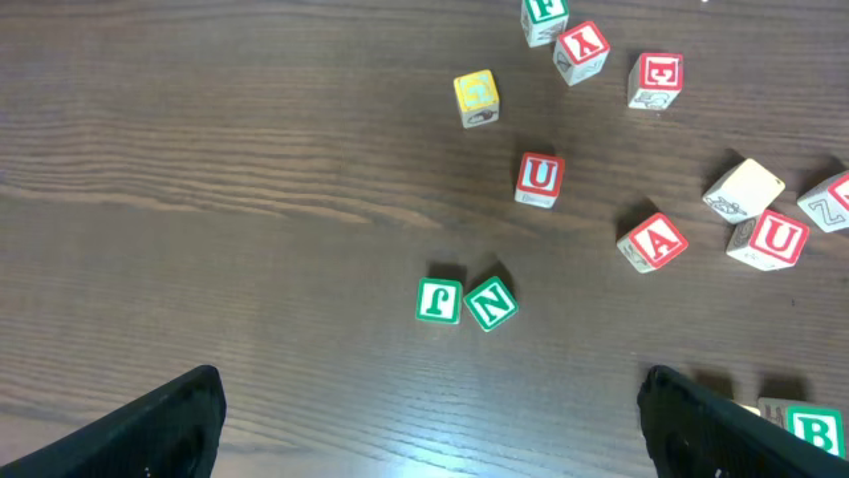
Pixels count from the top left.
(1) Which way should a wrist camera swing, left or right, to re-center its view from the green-edged block at (x=491, y=303) to the green-framed cube at (x=815, y=422)?
Solution: right
(2) Horizontally speaking, is the green-framed cube at (x=815, y=422) between the yellow block at (x=475, y=90) and the left edge of the image?
Solution: no
